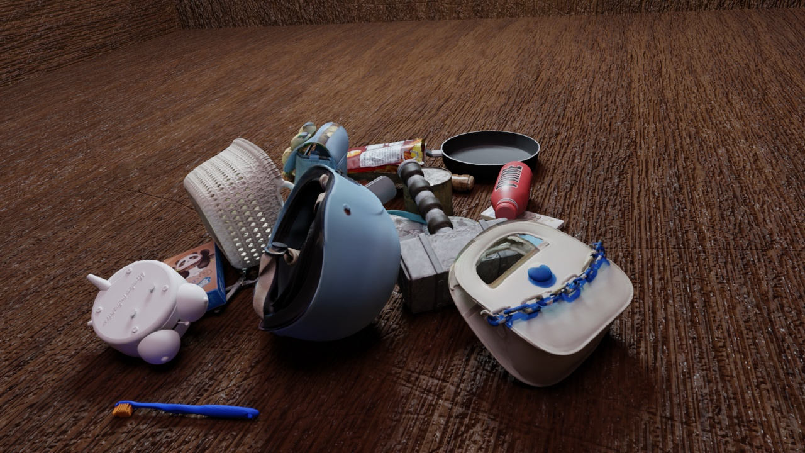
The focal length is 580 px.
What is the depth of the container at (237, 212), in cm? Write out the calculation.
Edge pixels: (190, 171), (258, 265)
Real size across the view ≈ 19.3 cm
Size in pixels = √((258 - 190)² + (265 - 171)²) = 116 px
Distance = focal length · real size / size in pixels = 580 · 19.3 / 116 = 96.5 cm
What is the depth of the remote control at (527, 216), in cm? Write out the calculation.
Edge pixels: (481, 212), (564, 223)
Real size across the view ≈ 14.4 cm
Size in pixels = √((564 - 481)² + (223 - 212)²) = 84 px
Distance = focal length · real size / size in pixels = 580 · 14.4 / 84 = 99.4 cm
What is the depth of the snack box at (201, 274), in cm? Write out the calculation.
Edge pixels: (187, 250), (213, 310)
Real size across the view ≈ 10.0 cm
Size in pixels = √((213 - 187)² + (310 - 250)²) = 65 px
Distance = focal length · real size / size in pixels = 580 · 10.0 / 65 = 89.2 cm
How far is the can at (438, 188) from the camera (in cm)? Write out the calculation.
Edge pixels: (402, 190), (452, 190)
Real size across the view ≈ 9.1 cm
Size in pixels = 452 - 402 = 50 px
Distance = focal length · real size / size in pixels = 580 · 9.1 / 50 = 105.6 cm
